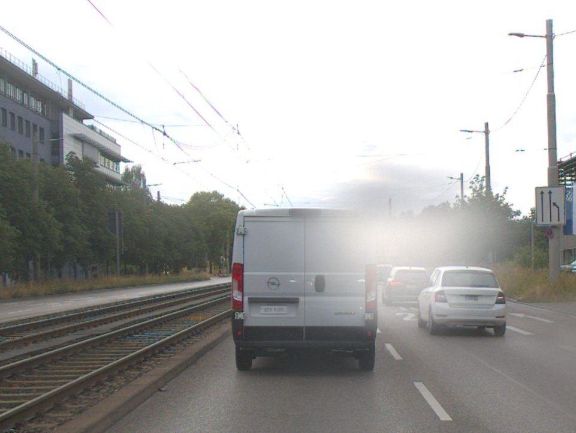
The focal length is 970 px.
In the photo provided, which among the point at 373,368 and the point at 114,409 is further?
the point at 373,368

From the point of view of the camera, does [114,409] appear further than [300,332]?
No

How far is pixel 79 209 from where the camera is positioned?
3185 inches

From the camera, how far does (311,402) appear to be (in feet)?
35.0

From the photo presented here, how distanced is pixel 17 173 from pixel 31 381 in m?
56.1

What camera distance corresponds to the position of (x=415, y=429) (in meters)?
8.83

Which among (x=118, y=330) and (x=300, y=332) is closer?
(x=300, y=332)

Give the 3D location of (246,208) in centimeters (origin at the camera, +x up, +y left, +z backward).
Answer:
(9, 54, -1267)

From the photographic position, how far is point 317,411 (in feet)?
32.6

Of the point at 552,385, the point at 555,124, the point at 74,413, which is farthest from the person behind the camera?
the point at 555,124

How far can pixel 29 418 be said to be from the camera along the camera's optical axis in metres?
9.72

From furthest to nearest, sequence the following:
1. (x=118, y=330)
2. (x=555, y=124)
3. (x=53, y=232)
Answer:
1. (x=53, y=232)
2. (x=555, y=124)
3. (x=118, y=330)

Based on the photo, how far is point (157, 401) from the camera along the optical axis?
10702 mm

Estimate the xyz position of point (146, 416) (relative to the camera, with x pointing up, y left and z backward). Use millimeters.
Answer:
(-1884, 1398, -9595)

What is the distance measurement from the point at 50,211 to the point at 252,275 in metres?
62.7

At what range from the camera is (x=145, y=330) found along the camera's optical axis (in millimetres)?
22886

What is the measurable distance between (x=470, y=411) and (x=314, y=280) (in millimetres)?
3373

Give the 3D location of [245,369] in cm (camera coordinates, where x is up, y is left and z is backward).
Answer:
(-194, 57, -1292)

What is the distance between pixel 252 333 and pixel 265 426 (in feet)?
11.6

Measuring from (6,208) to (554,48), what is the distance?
128 ft

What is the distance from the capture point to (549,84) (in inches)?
1623

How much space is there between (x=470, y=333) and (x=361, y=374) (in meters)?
8.28

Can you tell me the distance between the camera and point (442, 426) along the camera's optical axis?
29.9ft
